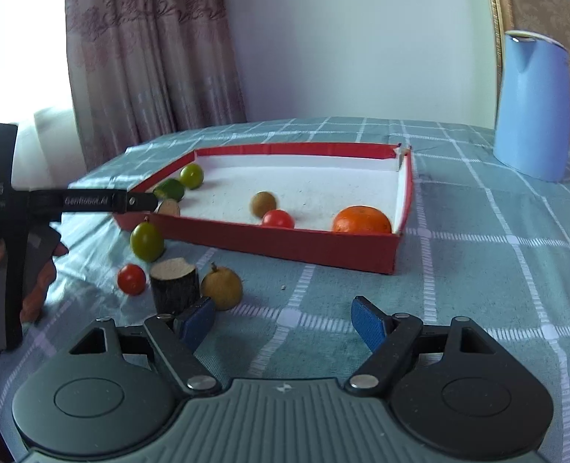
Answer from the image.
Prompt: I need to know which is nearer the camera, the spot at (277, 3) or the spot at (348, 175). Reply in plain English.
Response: The spot at (348, 175), by the look of it.

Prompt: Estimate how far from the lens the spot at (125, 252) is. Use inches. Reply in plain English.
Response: 10.1 inches, roughly.

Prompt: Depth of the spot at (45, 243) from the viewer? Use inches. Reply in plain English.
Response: Around 6.8 inches.

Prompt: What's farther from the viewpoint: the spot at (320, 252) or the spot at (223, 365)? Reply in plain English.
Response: It would be the spot at (320, 252).

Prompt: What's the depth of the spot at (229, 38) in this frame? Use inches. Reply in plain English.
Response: Approximately 46.1 inches.

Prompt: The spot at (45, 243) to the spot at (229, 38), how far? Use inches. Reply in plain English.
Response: roughly 56.3 inches

